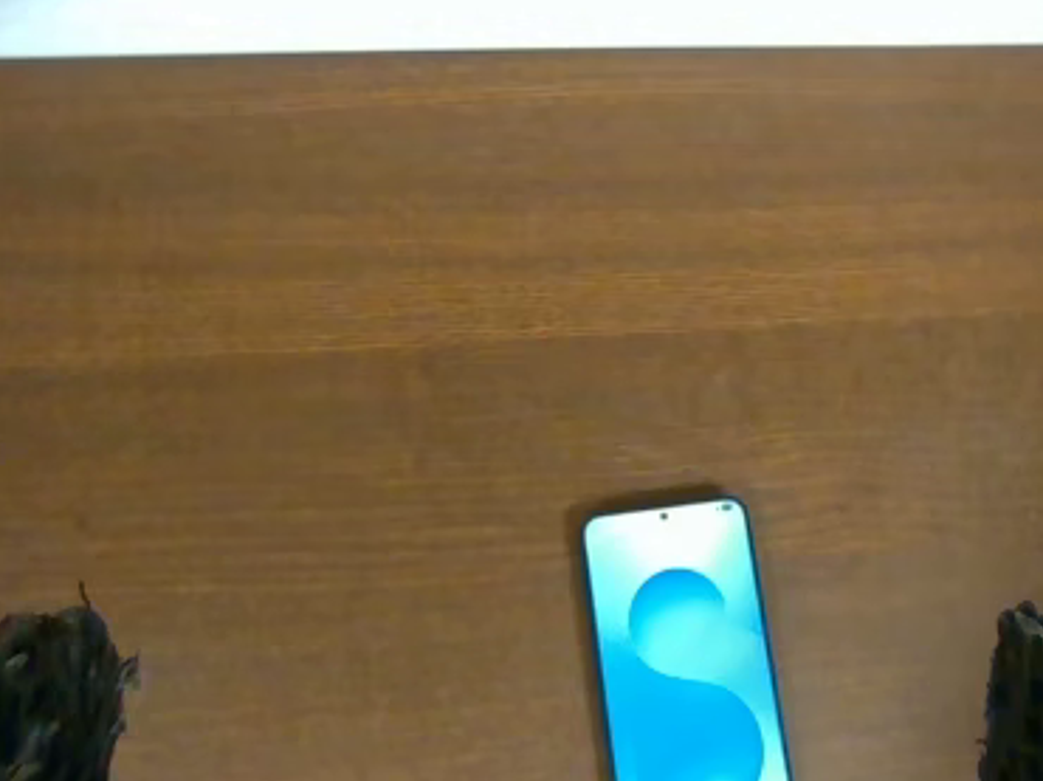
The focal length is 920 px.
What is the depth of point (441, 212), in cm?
43.6
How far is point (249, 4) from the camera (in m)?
0.402
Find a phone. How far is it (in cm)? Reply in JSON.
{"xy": [697, 751], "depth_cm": 38.5}
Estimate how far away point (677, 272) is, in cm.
44.3
